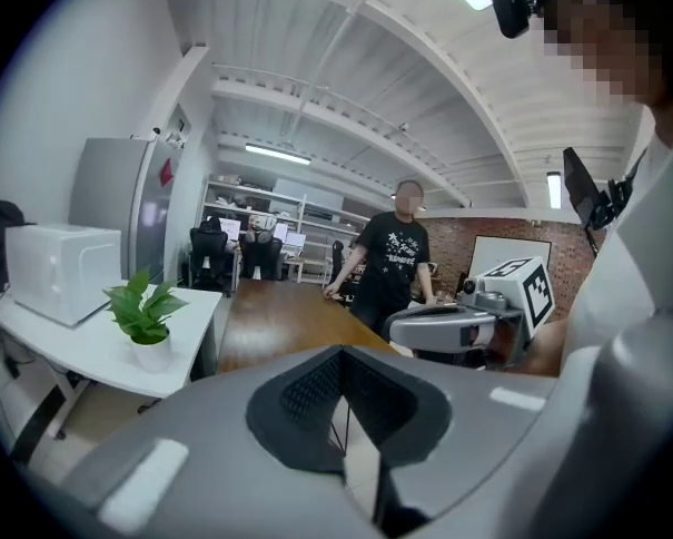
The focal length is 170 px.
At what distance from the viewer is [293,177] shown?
343.4 cm

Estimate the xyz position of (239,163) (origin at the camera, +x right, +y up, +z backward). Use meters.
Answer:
(-2.047, 2.223, -2.904)

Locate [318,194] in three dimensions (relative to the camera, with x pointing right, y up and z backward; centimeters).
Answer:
(-45.0, 188.8, -400.0)

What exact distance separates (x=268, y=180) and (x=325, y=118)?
2.32 m

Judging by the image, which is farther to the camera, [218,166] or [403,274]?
[218,166]

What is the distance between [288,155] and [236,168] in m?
1.62

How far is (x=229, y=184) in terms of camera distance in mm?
2557

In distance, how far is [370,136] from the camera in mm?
2037

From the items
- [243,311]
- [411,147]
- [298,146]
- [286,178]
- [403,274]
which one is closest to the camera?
[243,311]

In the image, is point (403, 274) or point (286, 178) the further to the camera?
point (286, 178)

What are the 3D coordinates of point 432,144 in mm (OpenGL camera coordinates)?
(1431, 1864, -1953)

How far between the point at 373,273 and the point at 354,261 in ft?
0.48

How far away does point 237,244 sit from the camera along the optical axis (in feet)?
8.04

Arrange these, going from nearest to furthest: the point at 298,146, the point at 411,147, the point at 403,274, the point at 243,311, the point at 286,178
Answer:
the point at 243,311 < the point at 403,274 < the point at 411,147 < the point at 298,146 < the point at 286,178

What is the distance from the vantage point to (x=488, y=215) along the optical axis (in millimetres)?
2846

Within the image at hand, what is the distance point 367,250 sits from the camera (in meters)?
1.09

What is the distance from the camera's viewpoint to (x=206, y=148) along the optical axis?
2051 mm

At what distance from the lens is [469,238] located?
10.771 ft

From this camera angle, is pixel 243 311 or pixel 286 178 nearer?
pixel 243 311

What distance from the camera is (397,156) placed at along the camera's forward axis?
2272 mm

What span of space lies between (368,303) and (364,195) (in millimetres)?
3665

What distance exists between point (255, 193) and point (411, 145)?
286.2 cm

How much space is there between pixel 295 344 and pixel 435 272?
4.45m
